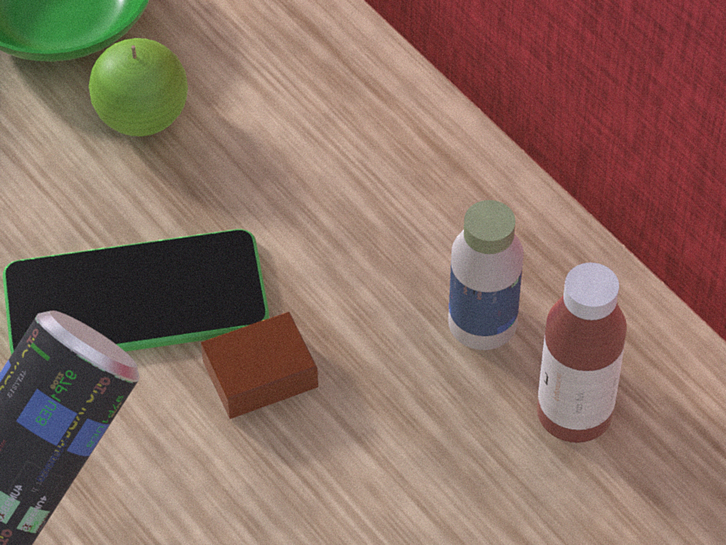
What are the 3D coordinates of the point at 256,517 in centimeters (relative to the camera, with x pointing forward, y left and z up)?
(132.0, 6.2, -14.3)

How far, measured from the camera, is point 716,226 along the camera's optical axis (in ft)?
5.568

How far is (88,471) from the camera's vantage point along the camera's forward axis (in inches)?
52.71

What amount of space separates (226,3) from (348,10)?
0.085m

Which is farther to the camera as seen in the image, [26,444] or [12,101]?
[12,101]

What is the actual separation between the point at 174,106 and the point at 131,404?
8.25 inches

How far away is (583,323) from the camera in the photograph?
49.71 inches

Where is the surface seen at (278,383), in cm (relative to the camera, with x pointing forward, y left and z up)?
(135.0, 5.0, -6.6)

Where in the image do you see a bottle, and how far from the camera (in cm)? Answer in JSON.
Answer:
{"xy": [486, 277], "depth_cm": 132.8}

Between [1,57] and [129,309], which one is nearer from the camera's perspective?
[129,309]

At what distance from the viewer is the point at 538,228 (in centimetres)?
144.3

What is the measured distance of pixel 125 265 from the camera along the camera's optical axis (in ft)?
4.647

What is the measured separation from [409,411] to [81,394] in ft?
1.379

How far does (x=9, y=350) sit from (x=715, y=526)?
1.446 ft

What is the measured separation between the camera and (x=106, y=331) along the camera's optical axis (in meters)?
1.388

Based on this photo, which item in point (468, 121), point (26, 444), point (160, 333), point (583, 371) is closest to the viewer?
point (26, 444)

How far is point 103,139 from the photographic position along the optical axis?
4.878 feet

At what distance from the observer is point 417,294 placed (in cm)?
141.3
